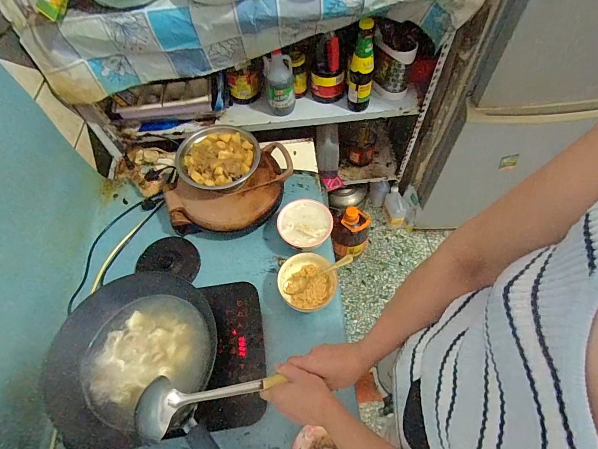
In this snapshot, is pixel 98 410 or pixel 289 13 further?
pixel 289 13

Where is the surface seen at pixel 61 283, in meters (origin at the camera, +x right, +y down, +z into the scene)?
(-0.559, 0.139, 0.795)

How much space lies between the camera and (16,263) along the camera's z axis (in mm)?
689

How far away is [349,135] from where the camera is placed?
1.326 m

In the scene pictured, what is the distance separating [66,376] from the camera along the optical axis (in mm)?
662

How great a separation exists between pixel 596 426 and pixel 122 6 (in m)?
0.968

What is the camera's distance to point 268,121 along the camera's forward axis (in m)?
1.075

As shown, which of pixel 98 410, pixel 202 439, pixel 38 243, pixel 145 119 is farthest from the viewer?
pixel 145 119

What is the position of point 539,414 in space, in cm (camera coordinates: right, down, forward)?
(15.2, 12.0, 21.3)

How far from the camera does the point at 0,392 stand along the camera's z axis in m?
0.618

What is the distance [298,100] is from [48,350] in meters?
0.941

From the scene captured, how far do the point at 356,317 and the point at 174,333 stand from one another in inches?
32.87

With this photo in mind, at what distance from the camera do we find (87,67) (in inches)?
32.49

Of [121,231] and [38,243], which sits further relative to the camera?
[121,231]

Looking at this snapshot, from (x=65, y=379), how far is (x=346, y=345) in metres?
0.558

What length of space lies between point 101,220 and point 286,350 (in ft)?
2.076

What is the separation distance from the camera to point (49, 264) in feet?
2.522

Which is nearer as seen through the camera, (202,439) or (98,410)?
(202,439)

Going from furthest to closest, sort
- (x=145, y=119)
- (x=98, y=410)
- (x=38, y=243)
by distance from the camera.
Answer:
(x=145, y=119)
(x=38, y=243)
(x=98, y=410)

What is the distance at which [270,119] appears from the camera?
1.076m

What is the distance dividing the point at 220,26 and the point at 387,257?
3.606ft

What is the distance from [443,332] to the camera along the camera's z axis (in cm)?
36.1

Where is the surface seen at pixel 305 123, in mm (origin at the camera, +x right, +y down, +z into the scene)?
(21, -326, 1088)
